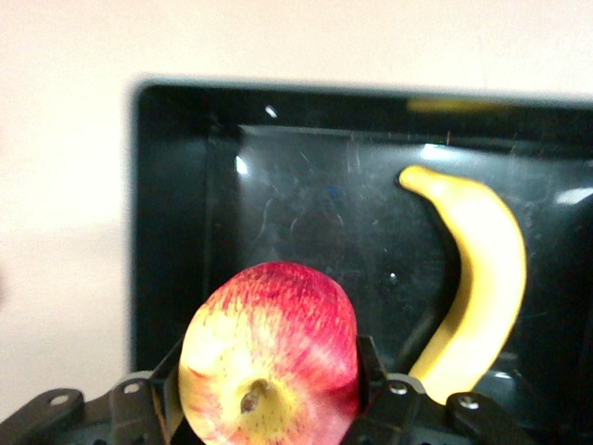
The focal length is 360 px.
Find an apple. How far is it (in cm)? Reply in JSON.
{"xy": [269, 362], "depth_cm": 11.4}
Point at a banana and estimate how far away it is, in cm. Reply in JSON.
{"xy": [470, 337], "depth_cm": 24.1}
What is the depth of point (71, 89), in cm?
29.1
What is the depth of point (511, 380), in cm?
28.2
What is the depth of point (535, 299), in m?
0.271
